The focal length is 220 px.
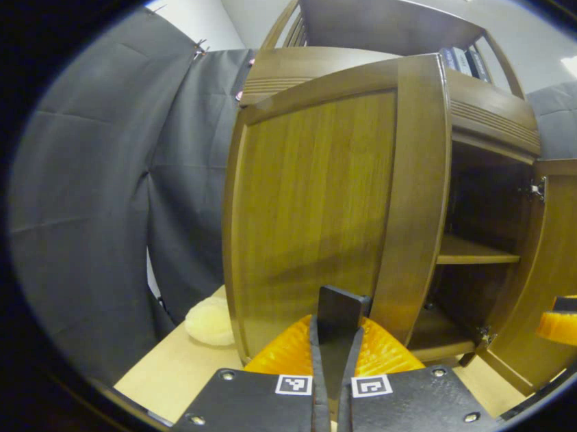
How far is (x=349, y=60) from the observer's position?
27.4cm

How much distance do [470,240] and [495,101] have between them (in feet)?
1.309

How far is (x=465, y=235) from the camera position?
478mm

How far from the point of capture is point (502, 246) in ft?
1.008

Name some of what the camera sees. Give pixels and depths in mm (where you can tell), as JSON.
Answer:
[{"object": "shelf", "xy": [476, 257], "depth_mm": 278}, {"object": "flat black handle", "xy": [339, 312]}]

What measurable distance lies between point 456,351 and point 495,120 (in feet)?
1.905

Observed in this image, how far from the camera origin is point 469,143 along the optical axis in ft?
0.825

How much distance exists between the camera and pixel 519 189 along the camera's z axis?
10.09 inches

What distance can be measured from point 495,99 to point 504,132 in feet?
0.284

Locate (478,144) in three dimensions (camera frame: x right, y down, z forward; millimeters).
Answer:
(310, -142, 245)

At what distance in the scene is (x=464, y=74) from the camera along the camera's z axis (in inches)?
8.78

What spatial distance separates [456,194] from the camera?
21.31 inches

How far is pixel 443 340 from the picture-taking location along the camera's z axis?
0.364 m

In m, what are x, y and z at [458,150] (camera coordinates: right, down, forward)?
(0.322, -0.151, 0.312)
